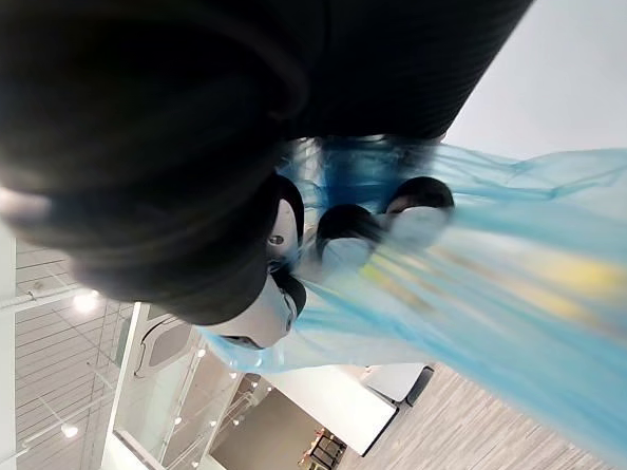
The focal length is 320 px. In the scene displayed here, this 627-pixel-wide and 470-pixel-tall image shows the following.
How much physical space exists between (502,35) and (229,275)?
0.080m

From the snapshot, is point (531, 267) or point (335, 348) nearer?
point (531, 267)

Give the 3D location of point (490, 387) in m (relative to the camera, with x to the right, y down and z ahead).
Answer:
(0.055, 0.048, 0.098)

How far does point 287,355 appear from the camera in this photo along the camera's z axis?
141mm

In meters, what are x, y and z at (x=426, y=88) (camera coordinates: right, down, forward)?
(0.027, -0.035, 0.077)

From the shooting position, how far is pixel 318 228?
11.5cm

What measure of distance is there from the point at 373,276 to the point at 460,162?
64 mm

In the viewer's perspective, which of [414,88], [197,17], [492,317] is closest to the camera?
[197,17]

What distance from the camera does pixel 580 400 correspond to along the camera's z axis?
8.3 centimetres

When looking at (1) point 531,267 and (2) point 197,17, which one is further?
(1) point 531,267

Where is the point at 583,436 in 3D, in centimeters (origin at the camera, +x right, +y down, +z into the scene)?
(7.4, 5.5, 8.4)

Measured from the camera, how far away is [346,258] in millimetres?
118

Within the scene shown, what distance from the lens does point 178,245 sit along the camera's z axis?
0.205 feet

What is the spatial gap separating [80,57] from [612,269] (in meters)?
0.127

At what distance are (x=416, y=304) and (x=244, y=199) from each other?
81 mm

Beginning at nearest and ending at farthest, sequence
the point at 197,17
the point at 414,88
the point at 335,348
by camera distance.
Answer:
1. the point at 197,17
2. the point at 414,88
3. the point at 335,348

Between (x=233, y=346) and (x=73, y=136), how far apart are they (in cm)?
7.9

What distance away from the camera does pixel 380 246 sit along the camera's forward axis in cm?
11.6

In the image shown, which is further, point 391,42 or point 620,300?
point 620,300

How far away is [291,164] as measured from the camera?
0.101 meters

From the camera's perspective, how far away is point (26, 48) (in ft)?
0.133

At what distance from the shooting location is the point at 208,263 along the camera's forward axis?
2.69 inches
